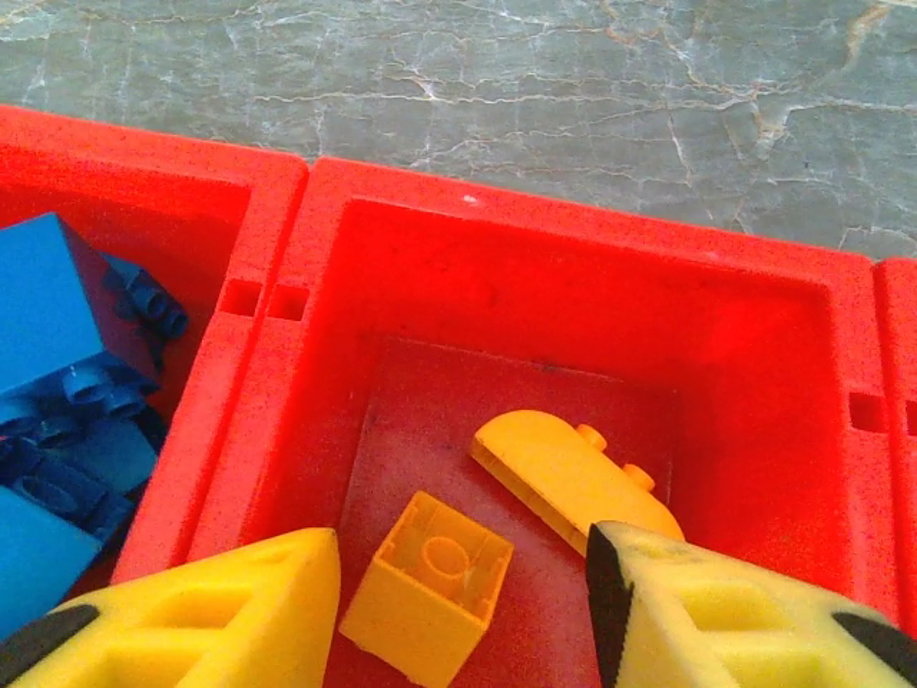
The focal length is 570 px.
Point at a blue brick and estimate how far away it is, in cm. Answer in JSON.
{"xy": [78, 361], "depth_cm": 11.8}
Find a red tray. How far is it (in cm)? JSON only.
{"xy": [434, 304], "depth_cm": 15.4}
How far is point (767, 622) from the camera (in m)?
0.065
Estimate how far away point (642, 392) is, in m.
0.181
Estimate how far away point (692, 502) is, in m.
0.155
